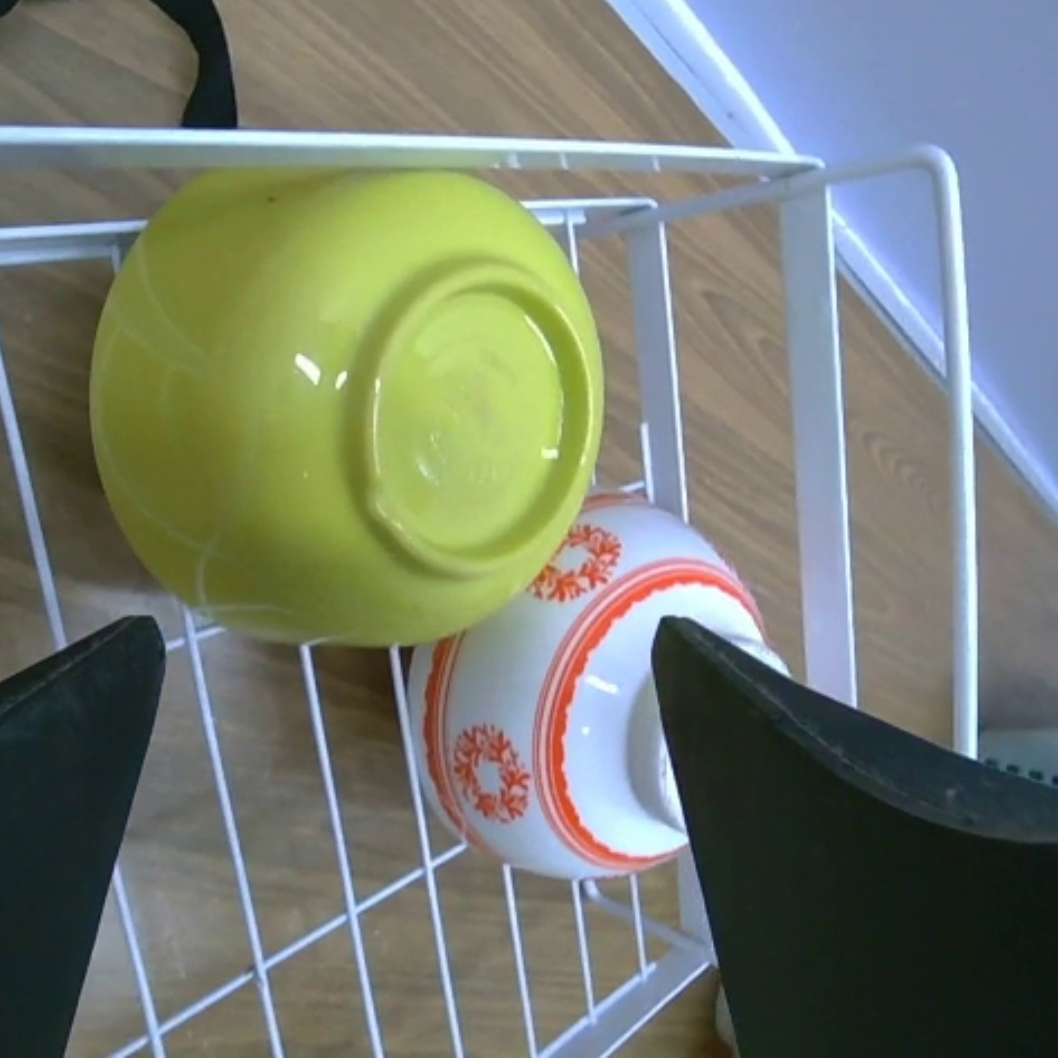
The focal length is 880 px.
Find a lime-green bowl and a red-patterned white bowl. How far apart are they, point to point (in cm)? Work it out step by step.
Lime-green bowl: pixel (350, 359), depth ≈ 14.6 cm
Red-patterned white bowl: pixel (542, 757), depth ≈ 20.9 cm
Difference in the image plane ≈ 9.1 cm
Depth difference = 20.9 - 14.6 = 6.3 cm
Straight-line distance = √(difference in the image plane² + depth difference²) = √(9.1² + 6.3²) = 11.1 cm
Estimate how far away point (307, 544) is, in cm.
15.2
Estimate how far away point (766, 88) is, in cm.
38.1
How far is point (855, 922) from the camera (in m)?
0.078
